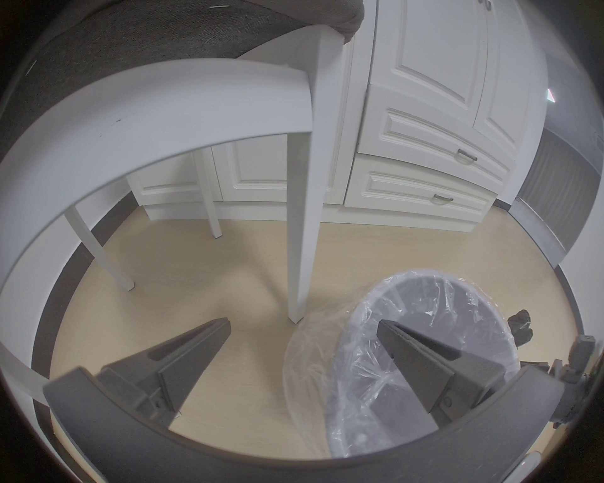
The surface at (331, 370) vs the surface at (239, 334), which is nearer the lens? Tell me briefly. The surface at (331, 370), by the look of it.
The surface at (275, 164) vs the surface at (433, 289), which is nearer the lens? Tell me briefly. The surface at (433, 289), by the look of it.
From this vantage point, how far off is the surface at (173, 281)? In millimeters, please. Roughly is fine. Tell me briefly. Estimated at 374 mm.
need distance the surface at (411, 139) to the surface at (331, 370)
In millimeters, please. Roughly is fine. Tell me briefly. Looks like 541 mm.
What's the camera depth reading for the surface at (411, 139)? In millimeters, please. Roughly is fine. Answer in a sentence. The depth is 355 mm.
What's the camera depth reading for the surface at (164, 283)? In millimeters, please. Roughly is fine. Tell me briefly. Somewhere near 366 mm.
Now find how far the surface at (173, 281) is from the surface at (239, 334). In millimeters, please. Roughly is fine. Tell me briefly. Somewhere around 251 mm.
